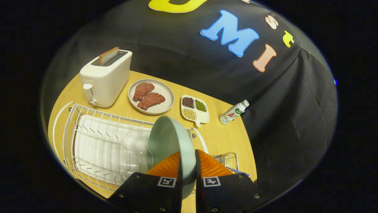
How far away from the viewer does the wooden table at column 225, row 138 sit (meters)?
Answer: Roughly 0.474 meters
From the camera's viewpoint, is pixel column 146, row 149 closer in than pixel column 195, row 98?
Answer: Yes
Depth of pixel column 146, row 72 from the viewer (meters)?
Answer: Roughly 0.551 meters
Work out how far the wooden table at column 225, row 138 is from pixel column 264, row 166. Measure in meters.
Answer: Roughly 0.800 meters
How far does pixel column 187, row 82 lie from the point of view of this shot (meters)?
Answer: Roughly 0.669 meters
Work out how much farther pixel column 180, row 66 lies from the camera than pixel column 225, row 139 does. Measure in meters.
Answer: Roughly 0.089 meters
